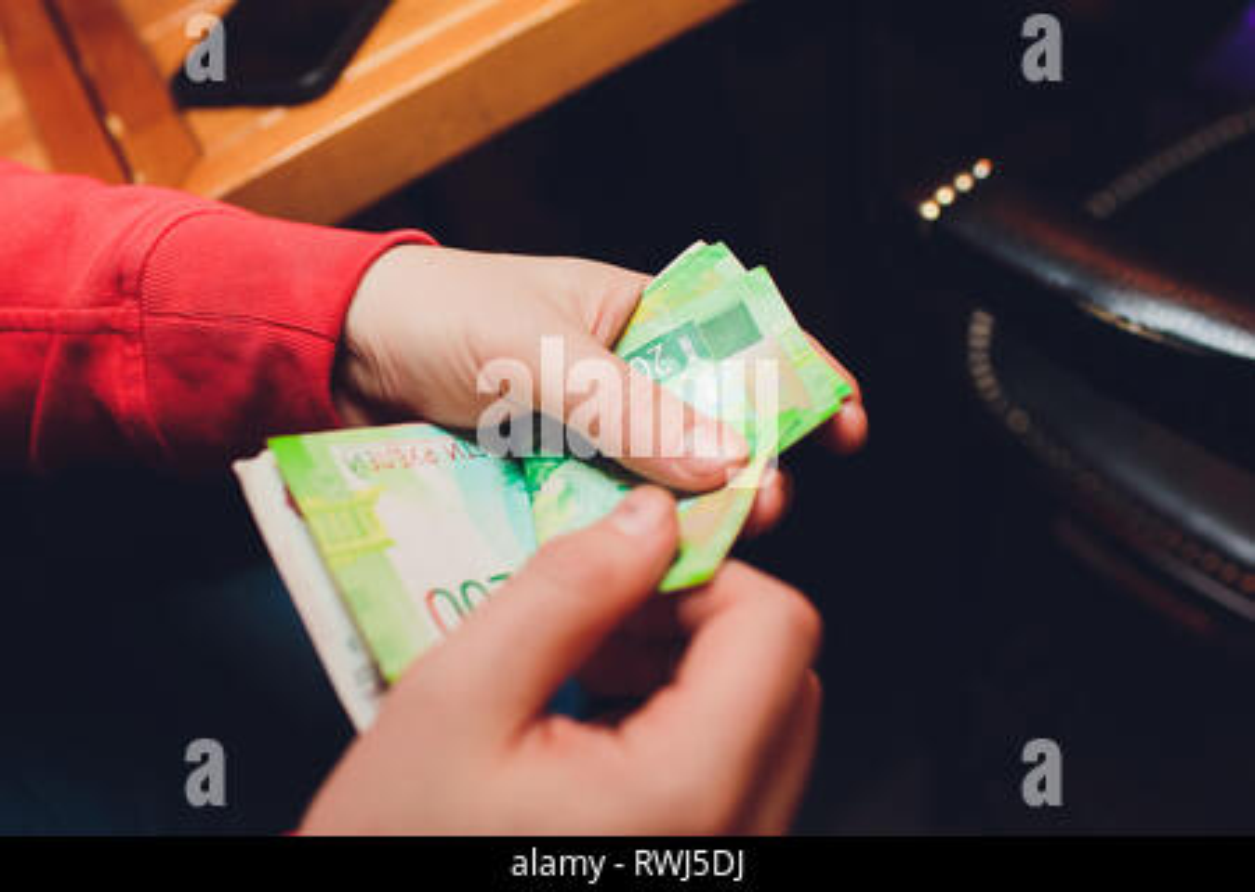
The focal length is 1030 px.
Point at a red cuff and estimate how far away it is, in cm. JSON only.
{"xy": [246, 327], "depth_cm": 27.6}
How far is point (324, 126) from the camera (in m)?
0.308
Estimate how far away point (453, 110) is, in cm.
31.8
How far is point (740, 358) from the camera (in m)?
0.294
